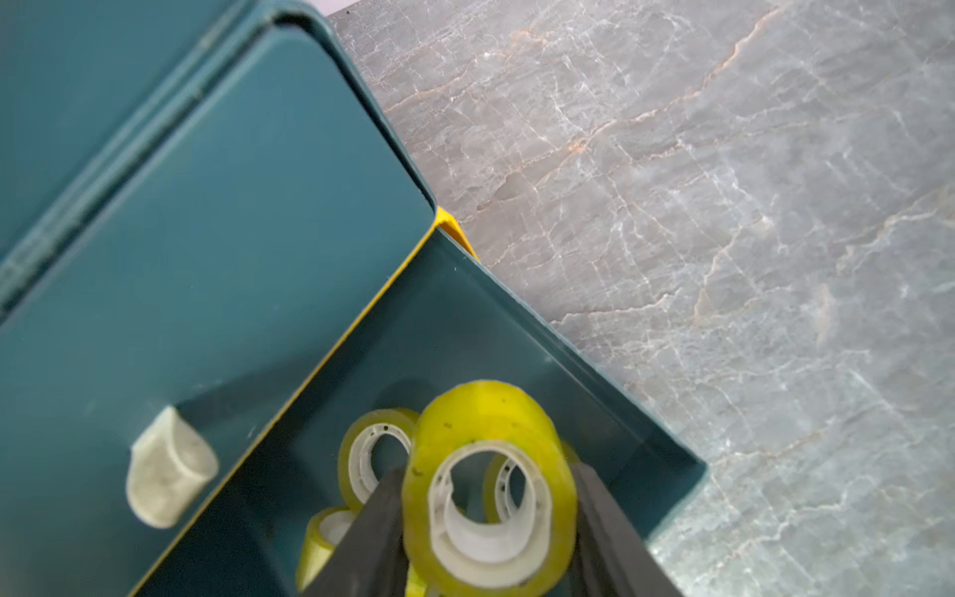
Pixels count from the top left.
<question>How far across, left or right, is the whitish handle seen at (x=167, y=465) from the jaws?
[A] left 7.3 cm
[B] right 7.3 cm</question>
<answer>[A] left 7.3 cm</answer>
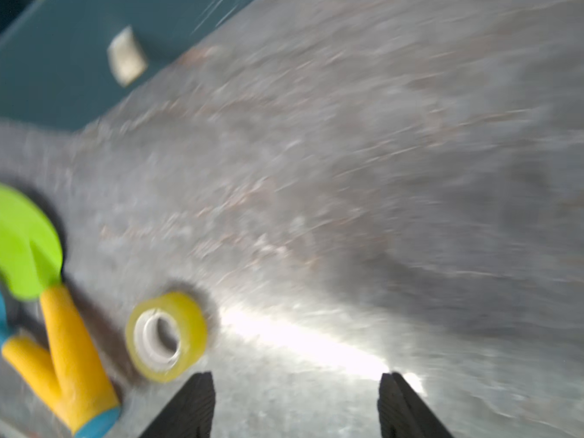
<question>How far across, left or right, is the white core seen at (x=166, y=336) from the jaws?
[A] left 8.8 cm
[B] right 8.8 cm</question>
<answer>[A] left 8.8 cm</answer>
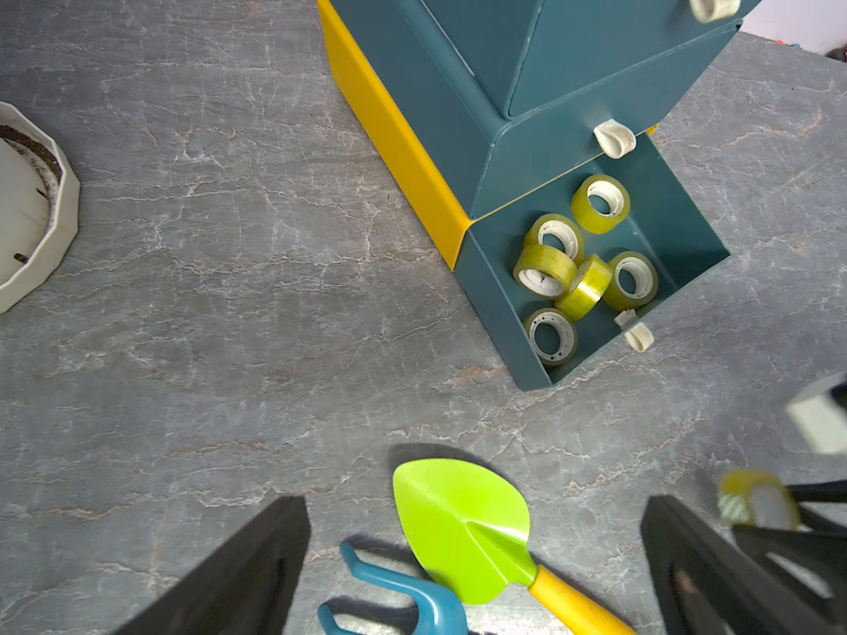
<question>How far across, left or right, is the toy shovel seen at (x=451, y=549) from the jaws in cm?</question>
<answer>Left 1.1 cm</answer>
